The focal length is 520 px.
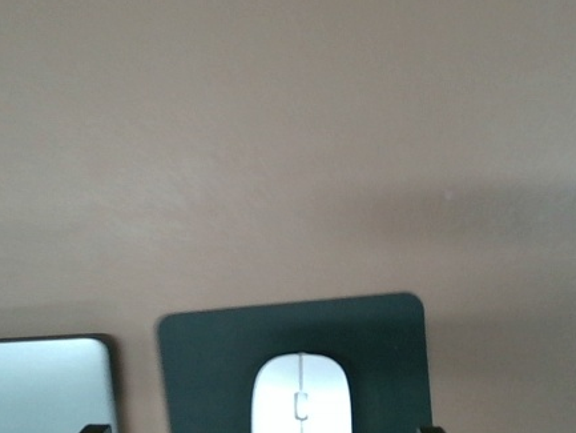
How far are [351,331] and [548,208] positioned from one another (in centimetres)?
13.5

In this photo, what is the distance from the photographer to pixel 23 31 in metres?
0.32

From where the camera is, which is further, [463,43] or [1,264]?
[1,264]

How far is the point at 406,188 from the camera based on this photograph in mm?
303

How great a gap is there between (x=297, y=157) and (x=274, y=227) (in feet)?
0.14

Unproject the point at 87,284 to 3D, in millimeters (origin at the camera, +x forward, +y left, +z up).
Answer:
(318, 124, -42)

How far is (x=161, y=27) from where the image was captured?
313mm

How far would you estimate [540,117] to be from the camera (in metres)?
0.30

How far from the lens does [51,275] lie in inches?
12.58

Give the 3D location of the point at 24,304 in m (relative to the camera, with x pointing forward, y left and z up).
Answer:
(0.321, 0.165, -0.055)

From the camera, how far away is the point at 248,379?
31.2 cm

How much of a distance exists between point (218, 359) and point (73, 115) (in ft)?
0.56

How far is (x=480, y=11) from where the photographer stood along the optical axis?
29.9cm

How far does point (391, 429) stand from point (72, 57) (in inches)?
11.65

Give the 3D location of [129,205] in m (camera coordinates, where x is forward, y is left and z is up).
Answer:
(0.315, 0.096, 0.006)

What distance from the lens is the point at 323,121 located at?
1.005 ft

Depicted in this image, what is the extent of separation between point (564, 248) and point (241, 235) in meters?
0.19

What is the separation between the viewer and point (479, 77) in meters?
0.30

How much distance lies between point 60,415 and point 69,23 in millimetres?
237
